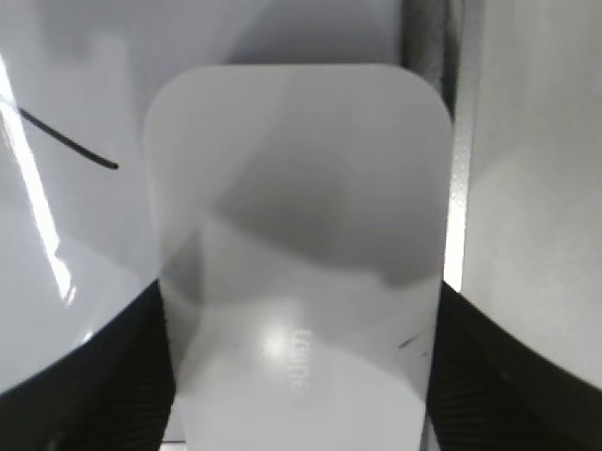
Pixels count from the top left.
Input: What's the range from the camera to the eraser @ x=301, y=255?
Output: 9 centimetres.
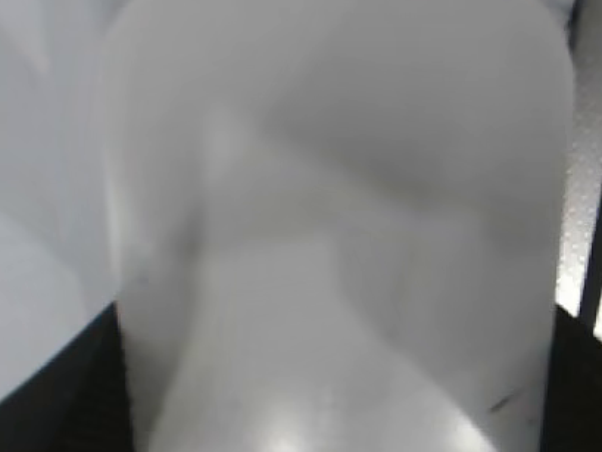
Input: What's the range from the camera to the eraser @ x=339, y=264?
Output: 10 centimetres.
